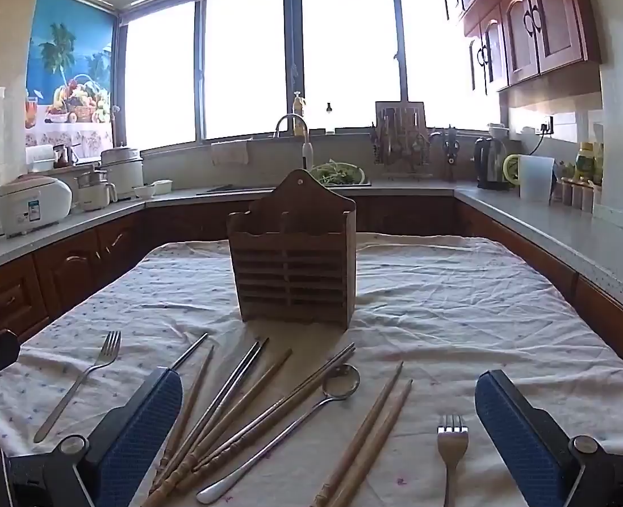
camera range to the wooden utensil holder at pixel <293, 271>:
40.9cm
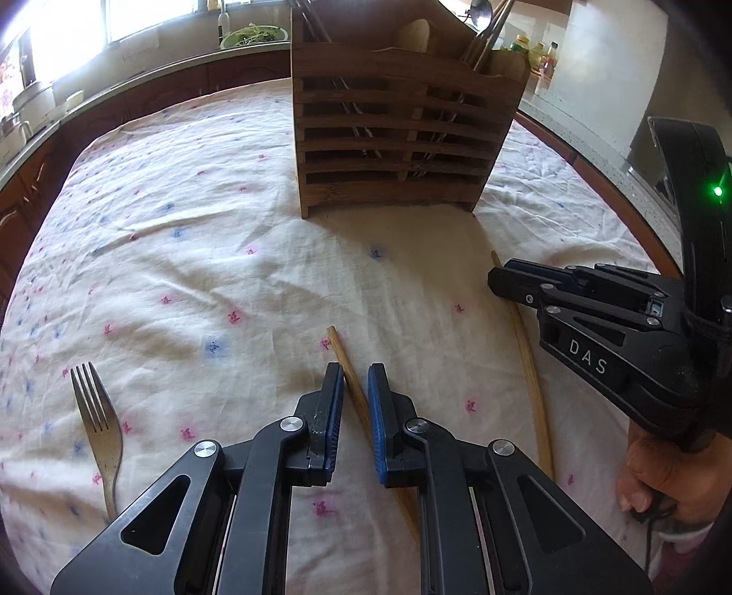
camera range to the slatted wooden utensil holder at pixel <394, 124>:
14.1cm
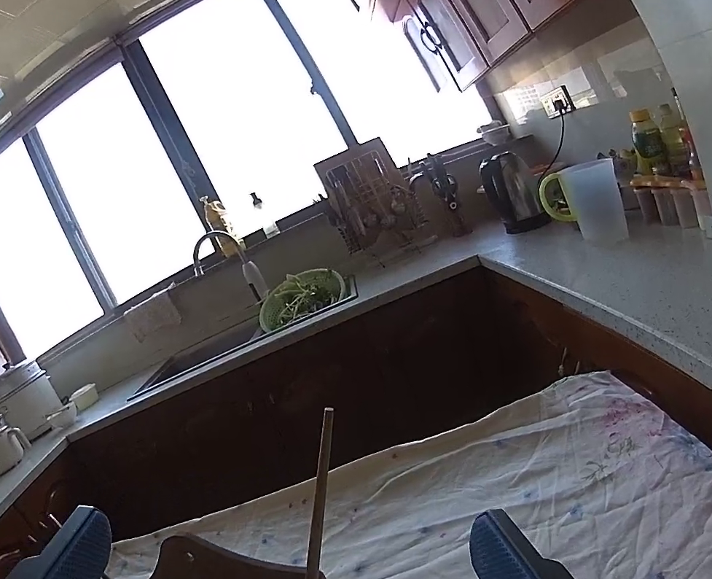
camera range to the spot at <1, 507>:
83.3cm
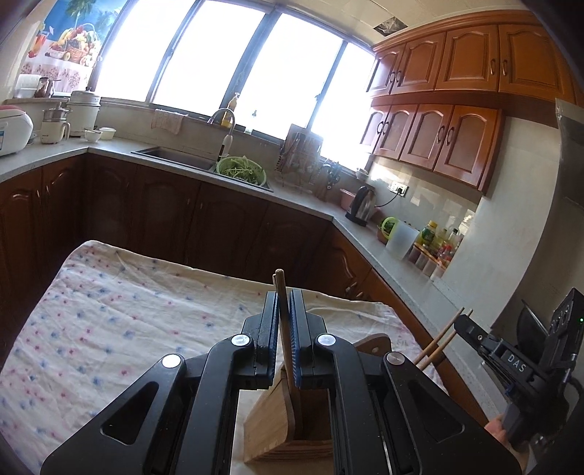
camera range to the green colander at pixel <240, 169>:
127.6cm
